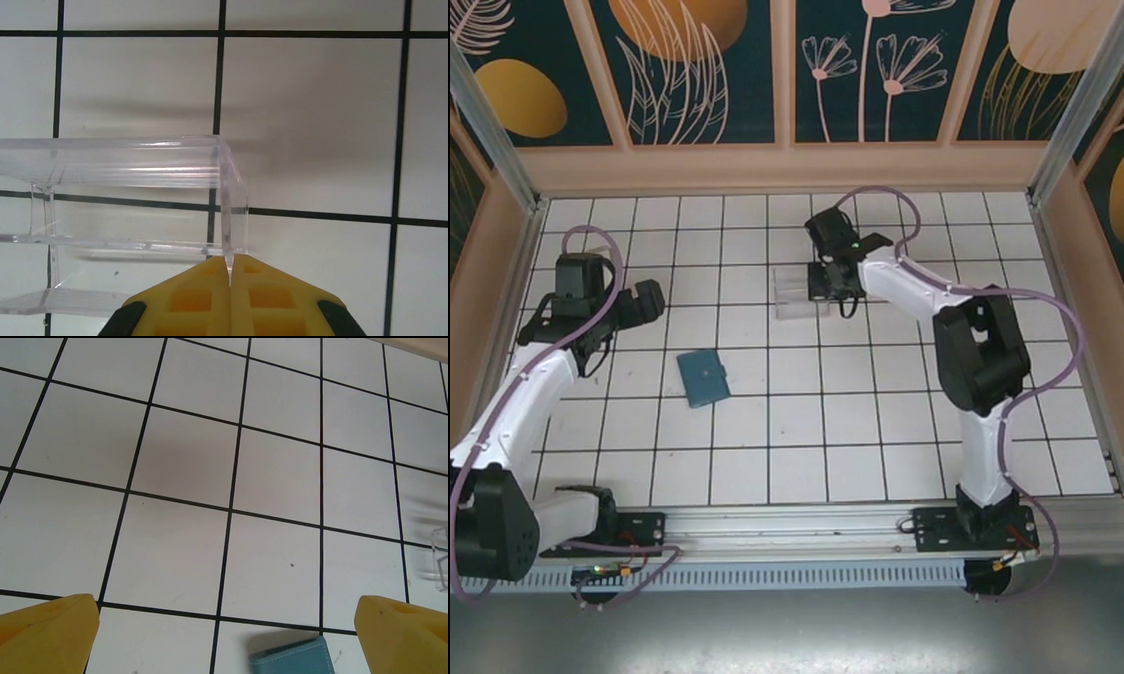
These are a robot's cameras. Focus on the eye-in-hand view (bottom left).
<question>How much do I need to move up or down, in my own frame, to center the gripper on the card holder at pixel (291, 659)?</question>
<answer>14.3 cm down in the tool frame.</answer>
<question>Is the card holder at pixel (291, 659) left or right of the gripper, and by how much?</question>
<answer>It's 5.5 cm right.</answer>
<question>How far does the arm still need to advance before the fingertips are even with the card holder at pixel (291, 659)?</question>
<answer>8.1 cm in the pointing direction.</answer>
